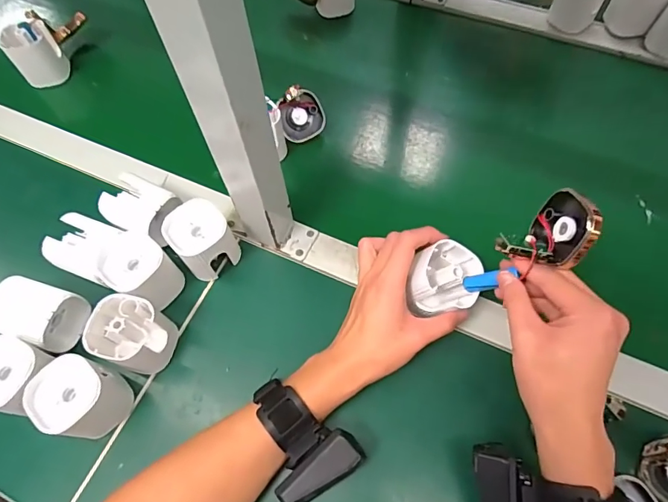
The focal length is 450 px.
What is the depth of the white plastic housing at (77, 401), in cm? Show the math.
Edge pixels: (22, 395), (134, 395)
Real span ≈ 9.5 cm
Span in the image = 134 - 22 = 112 px
Depth = focal length · real span / span in the image = 450 · 9.5 / 112 = 38.2 cm
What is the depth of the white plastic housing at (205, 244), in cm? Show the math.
Edge pixels: (185, 201), (236, 264)
Real span ≈ 8.0 cm
Span in the image = √((236 - 185)² + (264 - 201)²) = 81 px
Depth = focal length · real span / span in the image = 450 · 8.0 / 81 = 44.4 cm
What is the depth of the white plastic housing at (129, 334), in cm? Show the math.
Edge pixels: (89, 317), (174, 351)
Real span ≈ 8.2 cm
Span in the image = √((174 - 89)² + (351 - 317)²) = 92 px
Depth = focal length · real span / span in the image = 450 · 8.2 / 92 = 40.1 cm
